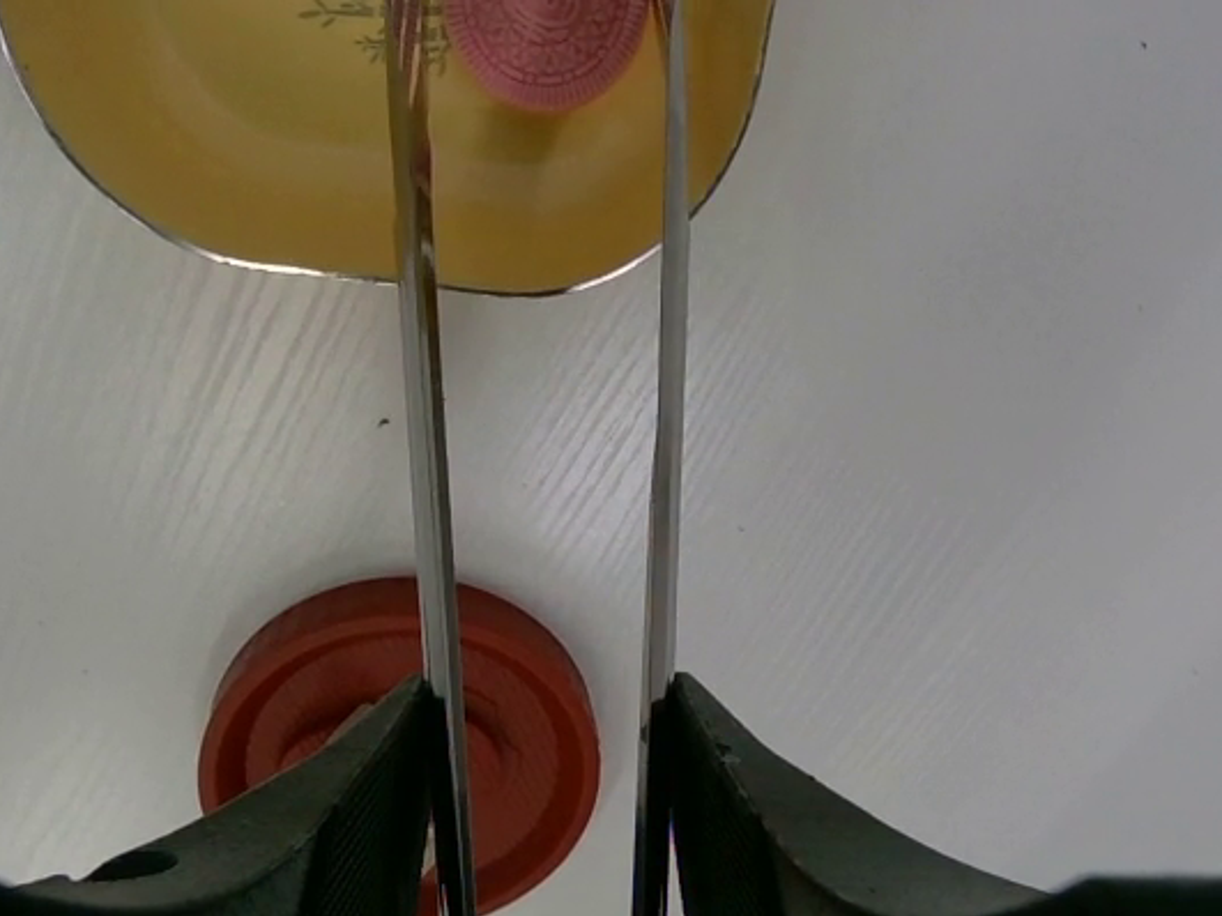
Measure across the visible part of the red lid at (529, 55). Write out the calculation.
True span ≈ 3.8 cm
Edge pixels: (461, 55), (634, 55)
Apparent span = 634 - 461 = 173 px
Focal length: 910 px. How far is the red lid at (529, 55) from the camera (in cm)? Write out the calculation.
Distance = focal length × true span / apparent span = 910 × 3.8 / 173 = 20.0 cm
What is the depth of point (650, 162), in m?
0.186
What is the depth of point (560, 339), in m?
0.232
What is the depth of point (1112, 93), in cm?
22.5
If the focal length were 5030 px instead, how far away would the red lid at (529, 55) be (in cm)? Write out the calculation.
Distance = focal length × true span / apparent span = 5030 × 3.8 / 173 = 110.5 cm
